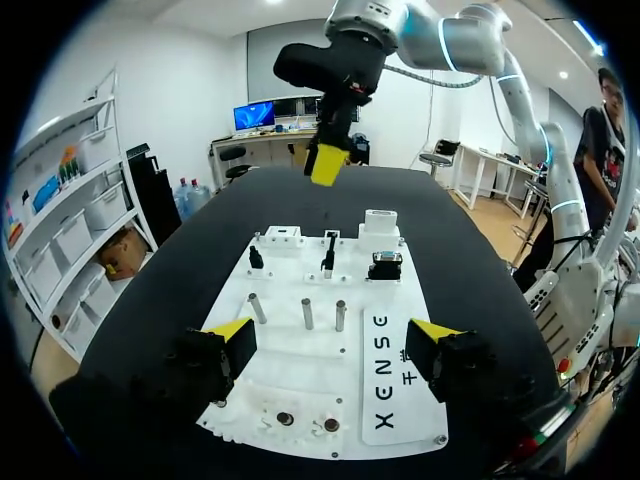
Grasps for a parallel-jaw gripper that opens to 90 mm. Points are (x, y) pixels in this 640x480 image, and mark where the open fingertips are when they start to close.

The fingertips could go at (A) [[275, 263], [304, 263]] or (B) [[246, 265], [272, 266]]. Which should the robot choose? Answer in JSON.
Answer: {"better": "B", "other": "misses"}

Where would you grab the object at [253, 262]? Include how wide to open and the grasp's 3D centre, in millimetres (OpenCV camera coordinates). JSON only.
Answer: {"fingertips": [[252, 280], [264, 255]], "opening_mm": 50, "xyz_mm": [-92, 30, 264]}

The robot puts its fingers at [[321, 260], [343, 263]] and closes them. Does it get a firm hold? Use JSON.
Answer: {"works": true}

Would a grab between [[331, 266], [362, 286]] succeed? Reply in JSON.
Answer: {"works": false, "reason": "finger_hits_object"}

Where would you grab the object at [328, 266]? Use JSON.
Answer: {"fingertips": [[318, 256], [347, 273]]}

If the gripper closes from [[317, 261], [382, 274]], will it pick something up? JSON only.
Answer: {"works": false, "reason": "finger_hits_object"}

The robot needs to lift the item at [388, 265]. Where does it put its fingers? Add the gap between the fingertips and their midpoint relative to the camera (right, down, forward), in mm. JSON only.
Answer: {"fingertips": [[350, 268], [416, 279]], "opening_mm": 84, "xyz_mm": [65, 36, 249]}

